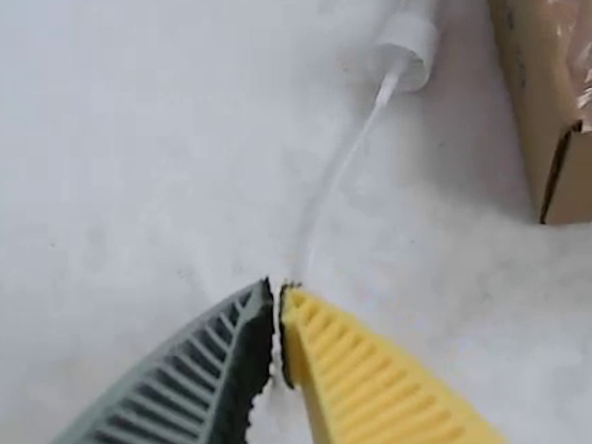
Input: What depth would a depth sensor at the camera report for pixel (x=238, y=66)?
a: 15.1 centimeters b: 9.4 centimeters c: 39.3 centimeters d: 24.4 centimeters
Output: d
Input: Estimate the camera's range to pixel (x=419, y=124).
a: 31.1 centimeters b: 21.4 centimeters
Output: b
Input: Judge whether pixel (x=157, y=173) lies more than 40 centimeters away from the camera.
a: Yes b: No
Output: b
Input: How far off is pixel (x=541, y=259) from whoever took this picture?
a: 5.4 centimeters b: 9.9 centimeters c: 18.4 centimeters d: 34.0 centimeters
Output: c
Input: Which object, pixel (x=304, y=249) or pixel (x=220, y=32), has more distance to the camera?
a: pixel (x=304, y=249) b: pixel (x=220, y=32)
Output: b
